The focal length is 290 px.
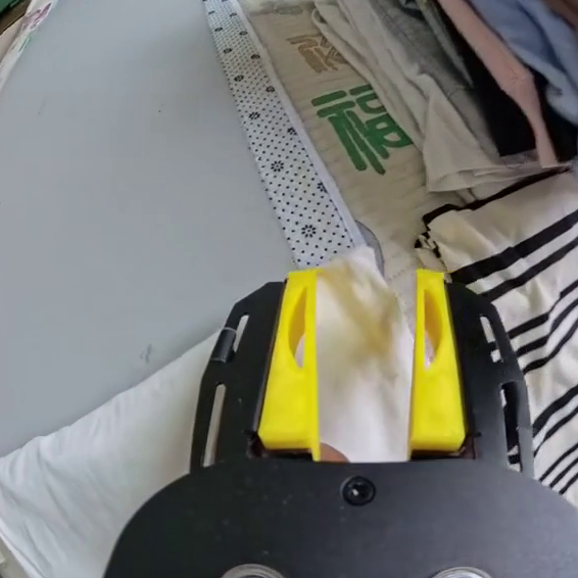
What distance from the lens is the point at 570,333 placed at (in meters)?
0.169

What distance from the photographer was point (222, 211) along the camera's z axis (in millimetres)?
223

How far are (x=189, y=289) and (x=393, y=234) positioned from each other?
6.42 inches

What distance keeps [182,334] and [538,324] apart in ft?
0.897

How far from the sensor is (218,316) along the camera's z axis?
7.92 inches

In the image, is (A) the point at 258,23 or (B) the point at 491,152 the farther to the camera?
(A) the point at 258,23

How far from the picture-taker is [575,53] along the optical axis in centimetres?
8.6

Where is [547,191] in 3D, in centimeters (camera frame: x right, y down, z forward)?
(24.7, -9.4, 18.8)

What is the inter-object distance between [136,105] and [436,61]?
312 millimetres

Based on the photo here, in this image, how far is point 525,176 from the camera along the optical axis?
0.190 meters

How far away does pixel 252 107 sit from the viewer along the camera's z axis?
9.71 inches

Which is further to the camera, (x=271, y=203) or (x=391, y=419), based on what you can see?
(x=271, y=203)

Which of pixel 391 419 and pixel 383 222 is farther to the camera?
pixel 383 222

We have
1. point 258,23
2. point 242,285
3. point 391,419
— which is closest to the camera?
point 391,419

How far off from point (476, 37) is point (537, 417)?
0.335 meters

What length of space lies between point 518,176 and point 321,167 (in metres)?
0.184

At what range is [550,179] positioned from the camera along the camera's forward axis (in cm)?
19.2

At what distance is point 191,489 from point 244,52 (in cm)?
38.2

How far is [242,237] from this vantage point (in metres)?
0.217

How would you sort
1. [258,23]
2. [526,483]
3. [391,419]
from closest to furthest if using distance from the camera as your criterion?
[526,483], [391,419], [258,23]

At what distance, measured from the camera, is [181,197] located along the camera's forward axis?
228 millimetres

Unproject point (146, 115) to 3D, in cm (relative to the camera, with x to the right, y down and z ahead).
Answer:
(-15.9, -16.9, 25.2)

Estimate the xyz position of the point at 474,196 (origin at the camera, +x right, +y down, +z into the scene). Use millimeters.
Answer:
(159, -81, 204)
